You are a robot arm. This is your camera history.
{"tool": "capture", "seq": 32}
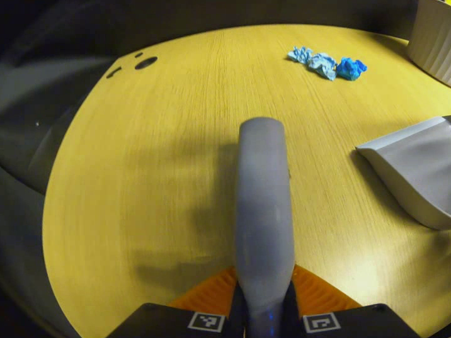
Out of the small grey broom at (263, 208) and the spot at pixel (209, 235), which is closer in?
small grey broom at (263, 208)
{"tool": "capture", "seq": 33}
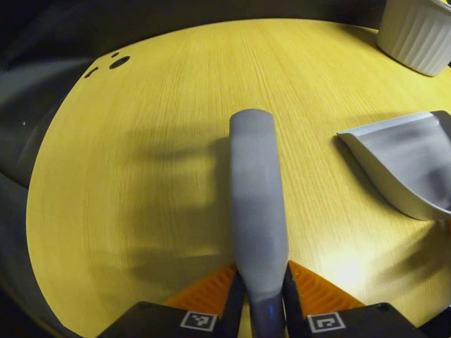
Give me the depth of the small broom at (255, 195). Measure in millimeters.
119
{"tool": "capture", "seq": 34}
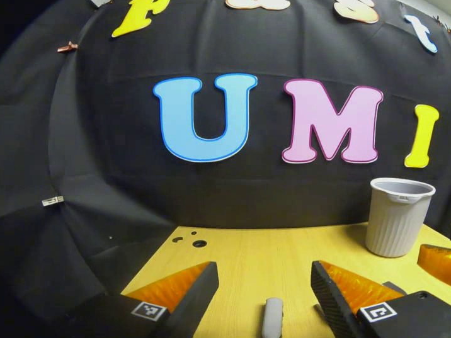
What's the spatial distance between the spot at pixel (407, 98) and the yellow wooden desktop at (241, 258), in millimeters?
777
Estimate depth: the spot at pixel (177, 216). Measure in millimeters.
676
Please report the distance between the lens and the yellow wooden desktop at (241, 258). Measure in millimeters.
510
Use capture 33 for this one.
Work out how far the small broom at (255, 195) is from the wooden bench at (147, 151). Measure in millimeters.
154
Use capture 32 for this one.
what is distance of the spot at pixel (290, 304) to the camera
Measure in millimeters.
80
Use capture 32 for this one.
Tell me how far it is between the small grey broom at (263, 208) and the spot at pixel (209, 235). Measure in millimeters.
71
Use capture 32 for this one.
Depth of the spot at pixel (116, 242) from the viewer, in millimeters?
177
